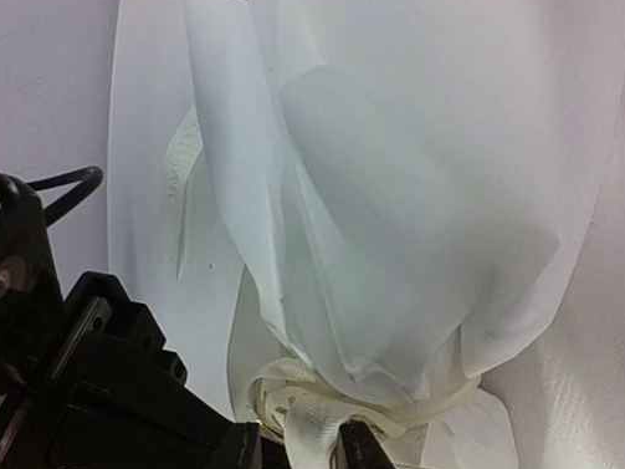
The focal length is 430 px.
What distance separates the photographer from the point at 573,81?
0.109m

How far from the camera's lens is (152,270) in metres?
0.390

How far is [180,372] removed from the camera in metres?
0.178

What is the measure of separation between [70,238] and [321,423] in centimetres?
52.1

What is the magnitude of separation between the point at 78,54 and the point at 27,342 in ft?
1.707

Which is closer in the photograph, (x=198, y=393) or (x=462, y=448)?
(x=462, y=448)

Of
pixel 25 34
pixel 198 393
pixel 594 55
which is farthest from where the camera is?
pixel 25 34

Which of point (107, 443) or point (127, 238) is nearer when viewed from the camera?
point (107, 443)

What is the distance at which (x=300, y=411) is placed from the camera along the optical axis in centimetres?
10.2

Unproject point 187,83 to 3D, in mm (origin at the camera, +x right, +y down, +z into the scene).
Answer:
(-95, -115, 304)

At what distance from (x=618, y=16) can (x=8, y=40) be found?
0.597 meters

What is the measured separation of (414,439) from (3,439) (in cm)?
12.2

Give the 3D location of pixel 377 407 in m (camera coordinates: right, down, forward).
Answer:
(0.017, 0.045, 0.104)

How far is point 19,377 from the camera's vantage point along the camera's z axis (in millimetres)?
89

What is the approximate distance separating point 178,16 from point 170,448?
32.8 cm

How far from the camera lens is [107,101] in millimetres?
509

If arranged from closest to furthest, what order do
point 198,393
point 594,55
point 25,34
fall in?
point 594,55, point 198,393, point 25,34

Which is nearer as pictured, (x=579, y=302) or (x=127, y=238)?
(x=579, y=302)

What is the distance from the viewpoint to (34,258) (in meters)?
0.084

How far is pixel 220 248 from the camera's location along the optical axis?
0.921 ft

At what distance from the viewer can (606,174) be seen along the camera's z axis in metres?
0.106

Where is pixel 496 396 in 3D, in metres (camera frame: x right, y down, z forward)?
(0.067, 0.059, 0.139)

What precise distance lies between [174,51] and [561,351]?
338mm
